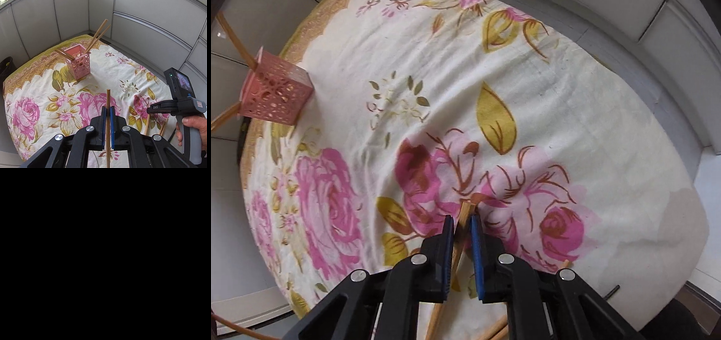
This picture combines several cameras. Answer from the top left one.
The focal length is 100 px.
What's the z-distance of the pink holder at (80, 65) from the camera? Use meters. 0.334 meters
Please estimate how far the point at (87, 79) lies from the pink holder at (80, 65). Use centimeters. 6.7 centimeters
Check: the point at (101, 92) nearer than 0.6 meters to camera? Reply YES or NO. YES
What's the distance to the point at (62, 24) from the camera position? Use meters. 0.866 meters
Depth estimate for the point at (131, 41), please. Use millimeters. 827 millimeters
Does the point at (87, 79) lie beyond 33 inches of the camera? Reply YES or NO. NO
